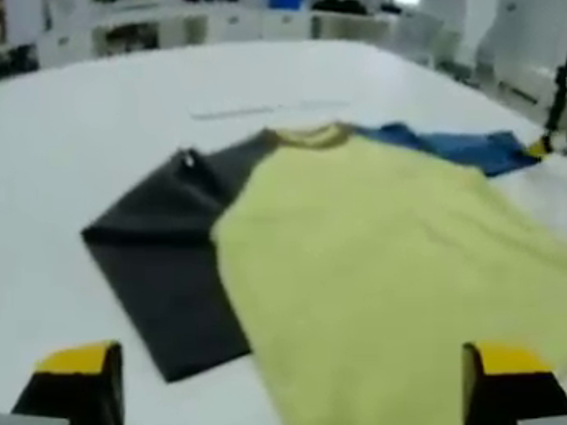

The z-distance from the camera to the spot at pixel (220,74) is 72.1 centimetres.
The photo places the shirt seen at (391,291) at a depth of 26.0 centimetres.
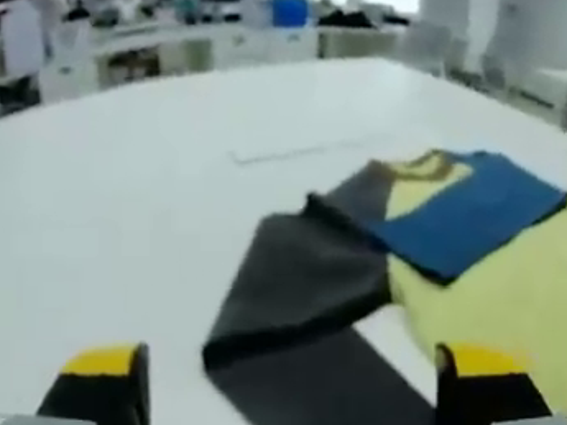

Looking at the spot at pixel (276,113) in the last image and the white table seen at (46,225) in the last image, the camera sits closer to the white table seen at (46,225) in the last image.
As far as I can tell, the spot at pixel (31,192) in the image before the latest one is 33.6 centimetres from the camera.
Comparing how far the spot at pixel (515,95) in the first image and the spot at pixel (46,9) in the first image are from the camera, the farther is the spot at pixel (515,95) in the first image.
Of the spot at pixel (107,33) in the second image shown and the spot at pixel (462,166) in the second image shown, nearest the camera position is the spot at pixel (462,166) in the second image shown.
